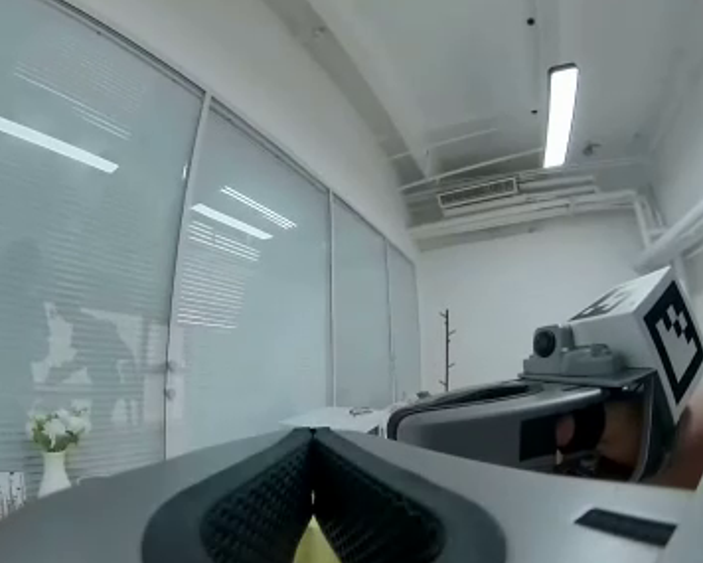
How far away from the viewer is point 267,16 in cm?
159.1

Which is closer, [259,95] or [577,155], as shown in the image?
[259,95]

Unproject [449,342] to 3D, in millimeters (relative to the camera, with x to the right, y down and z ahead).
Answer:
(1133, 700, 3380)

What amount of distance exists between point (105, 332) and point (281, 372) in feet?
2.636

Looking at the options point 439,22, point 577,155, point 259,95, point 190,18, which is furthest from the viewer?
point 577,155

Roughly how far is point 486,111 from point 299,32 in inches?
71.44

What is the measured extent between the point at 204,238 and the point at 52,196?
550 mm

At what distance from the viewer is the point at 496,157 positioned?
3.164 m

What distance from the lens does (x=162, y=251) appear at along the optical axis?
2.922 feet

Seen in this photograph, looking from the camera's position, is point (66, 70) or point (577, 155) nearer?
point (66, 70)

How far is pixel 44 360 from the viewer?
522 millimetres

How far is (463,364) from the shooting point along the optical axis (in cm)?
324.9

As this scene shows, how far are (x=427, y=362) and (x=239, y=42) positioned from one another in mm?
3404

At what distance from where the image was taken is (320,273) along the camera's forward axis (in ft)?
5.790

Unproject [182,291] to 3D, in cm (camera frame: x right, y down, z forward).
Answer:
(-58.4, 3.4, 93.5)

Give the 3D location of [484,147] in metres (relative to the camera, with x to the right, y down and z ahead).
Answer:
(1.471, -1.446, 3.016)

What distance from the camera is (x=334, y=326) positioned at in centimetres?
182.0

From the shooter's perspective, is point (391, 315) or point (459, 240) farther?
point (459, 240)

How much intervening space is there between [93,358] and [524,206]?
3.743 metres

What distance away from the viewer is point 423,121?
2.700 meters

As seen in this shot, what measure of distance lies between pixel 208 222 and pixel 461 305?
3.076 m

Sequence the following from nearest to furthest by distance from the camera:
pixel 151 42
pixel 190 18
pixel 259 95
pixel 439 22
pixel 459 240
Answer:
1. pixel 151 42
2. pixel 190 18
3. pixel 259 95
4. pixel 439 22
5. pixel 459 240

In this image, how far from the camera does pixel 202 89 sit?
42.60 inches
